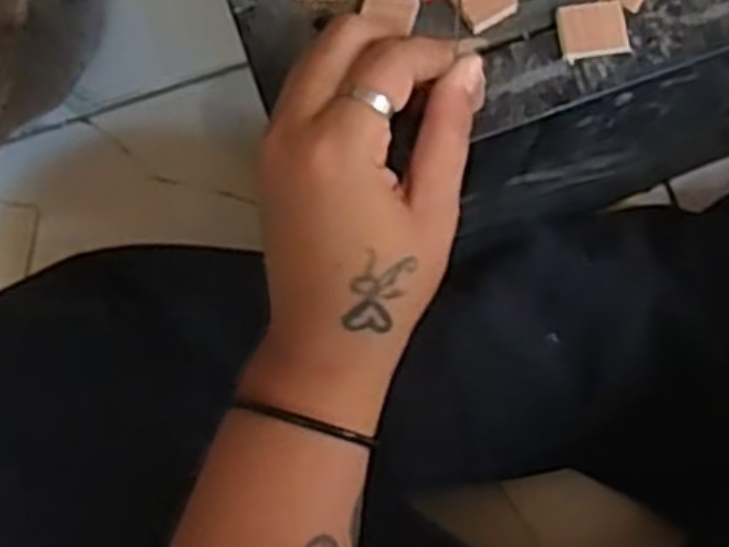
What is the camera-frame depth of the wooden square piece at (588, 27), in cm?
37.2
